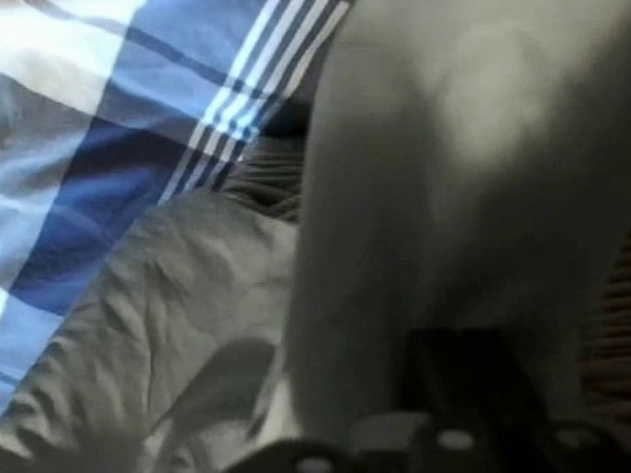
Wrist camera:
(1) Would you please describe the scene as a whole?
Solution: This is a dim, slightly blurry close-up of several pieces of cloth. A patterned fabric fills the upper left, with a wrinkled plain cloth below it and a large, smooth, shadowed shape on the right. Dark parts, probably belonging to the gripper, show along the bottom edge.
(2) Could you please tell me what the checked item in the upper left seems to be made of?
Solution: Woven fabric, perhaps cotton
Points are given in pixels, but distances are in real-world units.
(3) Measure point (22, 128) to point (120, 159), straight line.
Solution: 61 mm
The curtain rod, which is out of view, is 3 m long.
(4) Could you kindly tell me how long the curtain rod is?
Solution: 3 m
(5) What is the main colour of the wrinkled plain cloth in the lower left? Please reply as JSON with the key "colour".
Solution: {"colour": "grey"}
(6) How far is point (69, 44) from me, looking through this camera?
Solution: 564 mm
